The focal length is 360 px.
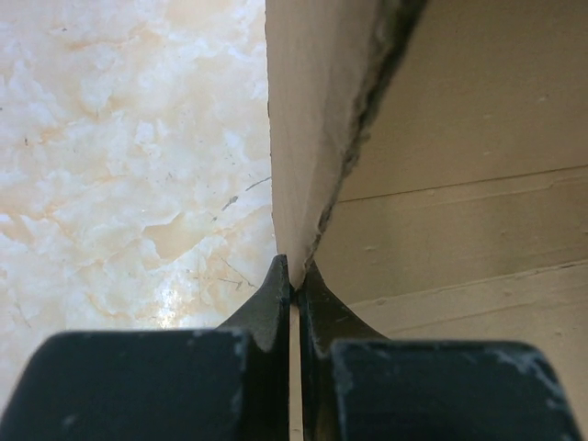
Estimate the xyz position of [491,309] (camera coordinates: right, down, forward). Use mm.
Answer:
(114, 52, 210)

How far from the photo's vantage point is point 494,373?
0.031m

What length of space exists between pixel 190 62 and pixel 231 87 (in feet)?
0.125

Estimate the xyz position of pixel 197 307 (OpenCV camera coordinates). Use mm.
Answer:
(-67, 57, 235)

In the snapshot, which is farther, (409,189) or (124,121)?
(124,121)

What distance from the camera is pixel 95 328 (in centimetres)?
23.7

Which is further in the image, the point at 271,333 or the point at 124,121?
the point at 124,121

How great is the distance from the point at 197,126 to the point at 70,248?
0.122 meters

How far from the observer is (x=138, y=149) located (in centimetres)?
25.5

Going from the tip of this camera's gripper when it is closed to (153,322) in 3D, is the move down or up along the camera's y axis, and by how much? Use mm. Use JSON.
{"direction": "down", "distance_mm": 47}

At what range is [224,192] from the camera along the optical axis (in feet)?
0.809

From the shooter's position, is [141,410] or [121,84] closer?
[141,410]

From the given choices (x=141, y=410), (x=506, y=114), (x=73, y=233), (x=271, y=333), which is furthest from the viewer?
(x=73, y=233)

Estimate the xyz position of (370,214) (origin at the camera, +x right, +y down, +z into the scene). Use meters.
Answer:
(0.042, -0.004, 0.209)

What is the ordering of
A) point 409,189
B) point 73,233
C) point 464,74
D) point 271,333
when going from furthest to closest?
point 73,233, point 409,189, point 464,74, point 271,333

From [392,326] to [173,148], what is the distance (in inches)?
7.41

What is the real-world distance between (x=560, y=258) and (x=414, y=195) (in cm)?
9.8

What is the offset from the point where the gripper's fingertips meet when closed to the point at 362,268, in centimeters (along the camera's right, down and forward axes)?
(3.6, 0.8, 5.9)

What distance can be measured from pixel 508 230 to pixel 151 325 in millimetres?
232

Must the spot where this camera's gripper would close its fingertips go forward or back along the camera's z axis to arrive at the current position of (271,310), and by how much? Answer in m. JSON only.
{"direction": "back", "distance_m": 0.059}

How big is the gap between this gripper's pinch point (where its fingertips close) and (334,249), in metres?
0.062

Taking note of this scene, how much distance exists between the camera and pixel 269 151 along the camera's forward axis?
249 mm

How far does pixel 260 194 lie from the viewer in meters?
0.245

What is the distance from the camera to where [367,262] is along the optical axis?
0.208 metres

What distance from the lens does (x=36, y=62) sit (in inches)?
10.67

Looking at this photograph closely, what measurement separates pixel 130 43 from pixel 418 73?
229 mm

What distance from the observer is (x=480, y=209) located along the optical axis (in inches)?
8.32
